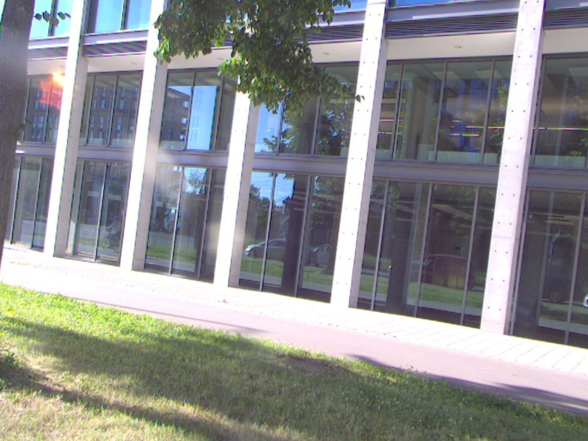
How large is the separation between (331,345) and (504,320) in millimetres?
5217

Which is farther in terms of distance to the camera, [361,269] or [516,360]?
[361,269]

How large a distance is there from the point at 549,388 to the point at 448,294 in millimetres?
18697

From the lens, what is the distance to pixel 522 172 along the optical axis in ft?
44.1

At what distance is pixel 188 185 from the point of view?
830 inches

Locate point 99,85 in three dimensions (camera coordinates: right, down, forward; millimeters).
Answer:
(-7889, -5251, 25689)

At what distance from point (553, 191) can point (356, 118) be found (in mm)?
5046

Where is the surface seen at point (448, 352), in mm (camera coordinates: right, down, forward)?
(2632, 2154, 10526)

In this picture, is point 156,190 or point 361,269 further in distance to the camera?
point 156,190

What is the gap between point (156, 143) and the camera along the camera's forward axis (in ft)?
64.5

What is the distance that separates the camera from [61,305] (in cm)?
1082

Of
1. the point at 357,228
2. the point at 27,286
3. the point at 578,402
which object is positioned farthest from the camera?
the point at 357,228

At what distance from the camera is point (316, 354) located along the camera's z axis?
8.68m

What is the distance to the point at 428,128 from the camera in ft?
61.6

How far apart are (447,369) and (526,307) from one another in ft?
28.1

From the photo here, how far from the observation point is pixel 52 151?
24519 millimetres

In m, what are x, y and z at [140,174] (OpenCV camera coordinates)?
(-4.73, -1.36, 19.39)

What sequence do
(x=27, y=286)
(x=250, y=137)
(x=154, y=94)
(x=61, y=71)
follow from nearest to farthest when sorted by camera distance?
(x=27, y=286)
(x=250, y=137)
(x=154, y=94)
(x=61, y=71)

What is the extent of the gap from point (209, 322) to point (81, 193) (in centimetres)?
1460

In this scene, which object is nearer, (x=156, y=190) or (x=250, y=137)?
(x=250, y=137)

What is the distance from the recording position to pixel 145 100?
63.9 ft

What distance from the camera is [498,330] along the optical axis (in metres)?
13.4

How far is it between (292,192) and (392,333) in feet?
30.8
